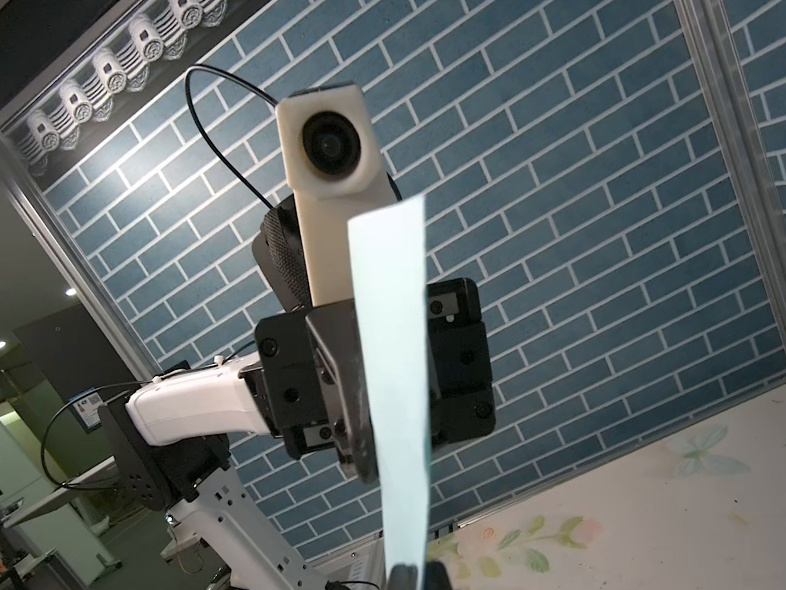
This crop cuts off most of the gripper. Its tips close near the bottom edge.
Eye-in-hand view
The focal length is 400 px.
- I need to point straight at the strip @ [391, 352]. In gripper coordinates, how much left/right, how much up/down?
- Left 0.4 centimeters; up 5.2 centimeters
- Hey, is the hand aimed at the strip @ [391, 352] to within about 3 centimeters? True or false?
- False
